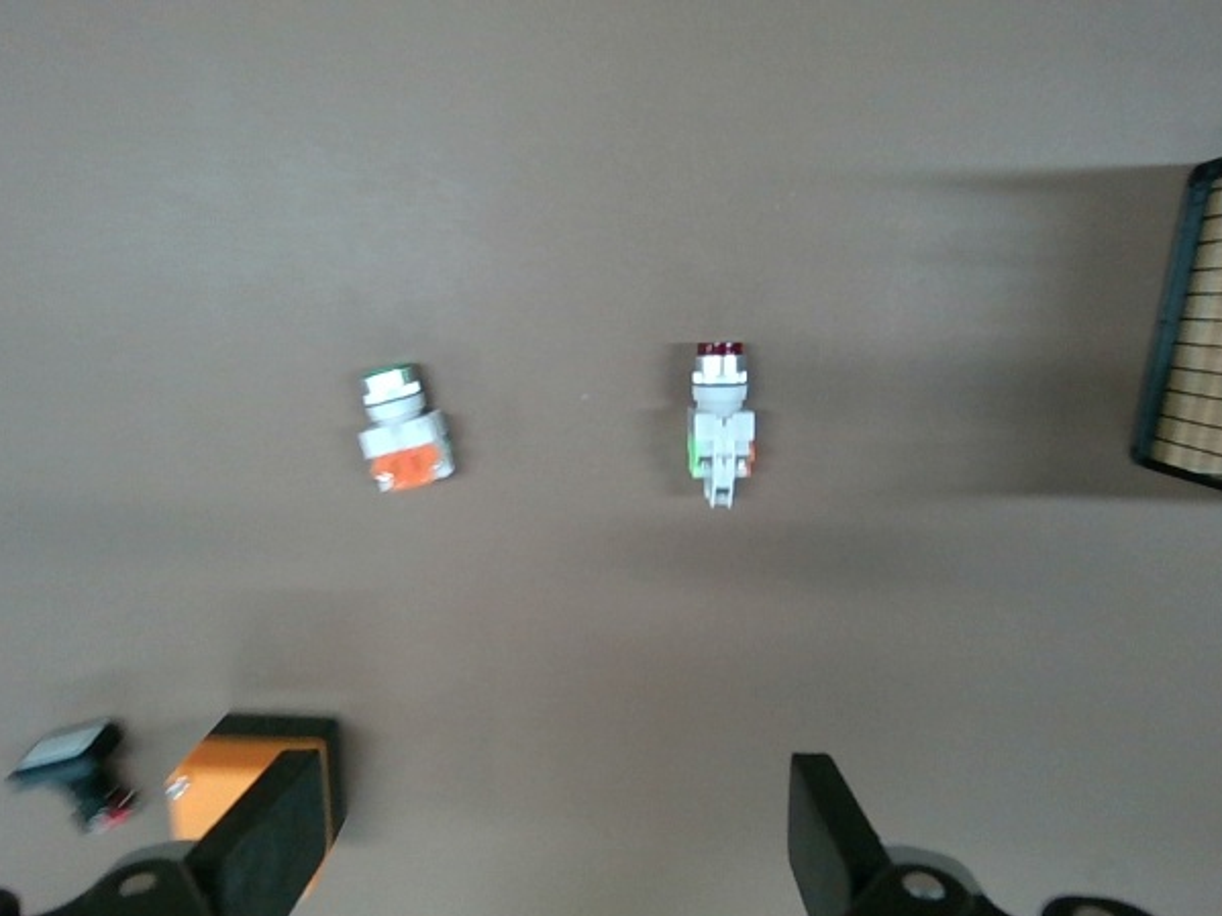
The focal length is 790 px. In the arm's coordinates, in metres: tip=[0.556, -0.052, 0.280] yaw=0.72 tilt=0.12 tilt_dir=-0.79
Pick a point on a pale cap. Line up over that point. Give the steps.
Pale cap: pixel (68, 757)
Where the gripper would land: (583, 502)
Gap right in the image: about -0.302 m
Gap up in the image: about -0.138 m
Image right, in the arm's axes = (cos(yaw), sin(yaw)) = (cos(0.72), sin(0.72)) = (0.752, 0.659)
Image up, in the arm's axes = (-sin(yaw), cos(yaw)) = (-0.659, 0.752)
Move = gap right * image right + gap up * image up = -0.302 * (0.752, 0.659) + (-0.138) * (-0.659, 0.752) = (-0.136, -0.303) m
Goal = tip + move = (0.556, -0.052) + (-0.136, -0.303) = (0.420, -0.355) m
Length of the move = sqrt((-0.136)^2 + (-0.303)^2) = 0.332 m
Lined up before the move (within 0.02 m)? 0.332 >= 0.02, so no
